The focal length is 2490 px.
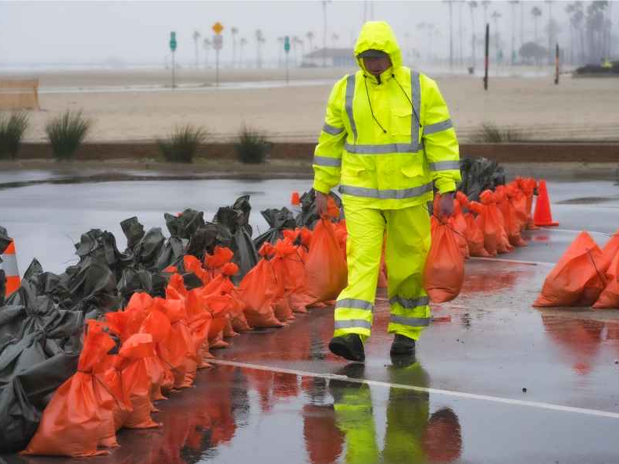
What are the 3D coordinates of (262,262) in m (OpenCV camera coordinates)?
(-0.31, 0.20, 16.44)

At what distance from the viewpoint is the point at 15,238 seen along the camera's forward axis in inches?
1065

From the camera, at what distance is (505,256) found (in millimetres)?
23949

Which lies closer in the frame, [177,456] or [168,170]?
[177,456]

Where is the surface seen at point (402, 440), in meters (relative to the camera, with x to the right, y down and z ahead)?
(0.42, 0.95, 11.32)

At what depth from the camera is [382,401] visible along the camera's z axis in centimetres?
1271

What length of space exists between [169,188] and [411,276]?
25.5m

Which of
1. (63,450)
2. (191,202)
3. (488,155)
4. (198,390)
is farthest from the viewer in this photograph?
(488,155)

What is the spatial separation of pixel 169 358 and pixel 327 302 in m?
5.20

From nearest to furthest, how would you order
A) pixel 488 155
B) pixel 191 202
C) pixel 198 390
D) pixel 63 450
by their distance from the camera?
pixel 63 450 → pixel 198 390 → pixel 191 202 → pixel 488 155

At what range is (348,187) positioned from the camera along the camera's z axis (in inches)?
568

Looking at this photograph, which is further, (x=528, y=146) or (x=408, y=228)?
(x=528, y=146)

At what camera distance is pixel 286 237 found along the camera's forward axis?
17.7 metres

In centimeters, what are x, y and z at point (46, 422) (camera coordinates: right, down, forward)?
(-114, 83, 1075)

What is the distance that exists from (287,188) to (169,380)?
89.7 ft

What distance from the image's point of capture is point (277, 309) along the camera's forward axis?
55.6 feet

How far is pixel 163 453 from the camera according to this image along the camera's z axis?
1092 cm

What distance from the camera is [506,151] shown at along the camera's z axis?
4590 centimetres

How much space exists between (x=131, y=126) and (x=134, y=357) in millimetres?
65919

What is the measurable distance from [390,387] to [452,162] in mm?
1566

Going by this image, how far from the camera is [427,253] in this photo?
14.8m

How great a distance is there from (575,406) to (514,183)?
14896mm
